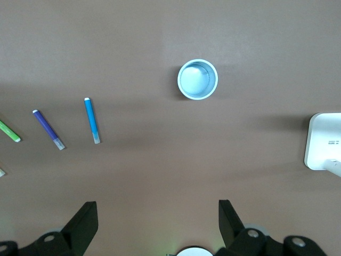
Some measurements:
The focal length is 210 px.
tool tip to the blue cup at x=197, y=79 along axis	0.406 m
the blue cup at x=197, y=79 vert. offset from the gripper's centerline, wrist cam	0.145 m up
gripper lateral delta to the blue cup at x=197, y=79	0.083 m right
